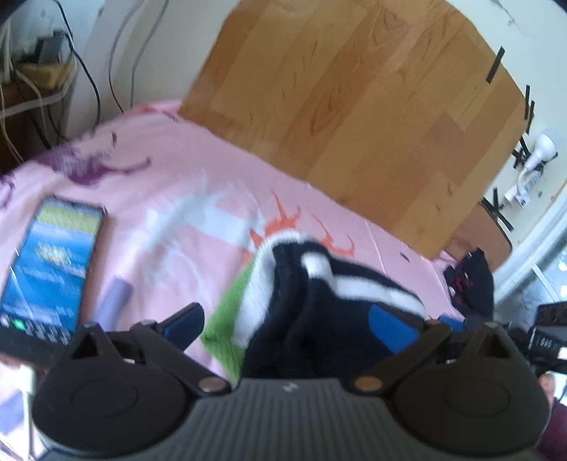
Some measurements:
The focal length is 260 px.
- Tell me the distance from the viewpoint to the pink bed sheet seen at (198, 184). Answer in a sentence.
- From where the picture was taken, the pink bed sheet seen at (198, 184) is about 32.3 cm away.
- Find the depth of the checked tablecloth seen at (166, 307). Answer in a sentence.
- This image doesn't seem to have a checked tablecloth in it.
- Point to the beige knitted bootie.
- I can't find the beige knitted bootie in this picture.
- From where the camera sits, does the wooden headboard seen at (354, 99) lie nearer than the point at (422, 161)?
- Yes.
